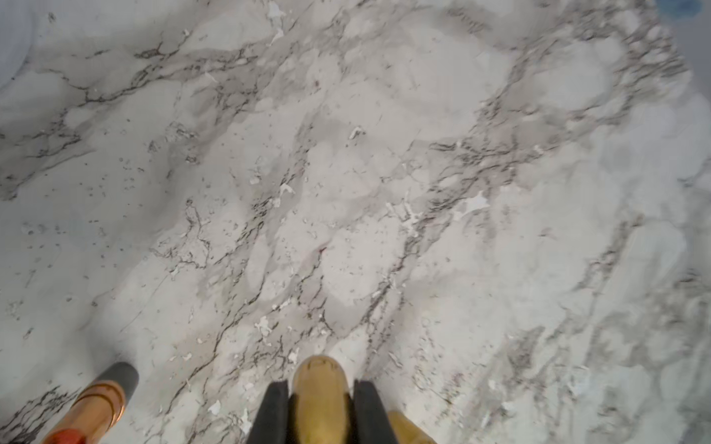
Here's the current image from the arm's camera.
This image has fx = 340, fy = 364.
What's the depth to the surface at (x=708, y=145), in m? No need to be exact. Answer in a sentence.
The estimated depth of the surface at (x=708, y=145) from the camera is 0.38 m.
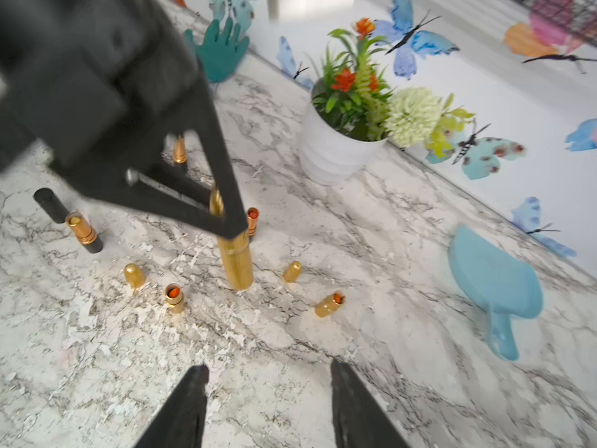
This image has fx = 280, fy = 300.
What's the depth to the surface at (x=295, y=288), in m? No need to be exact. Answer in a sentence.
The estimated depth of the surface at (x=295, y=288) from the camera is 0.37 m.
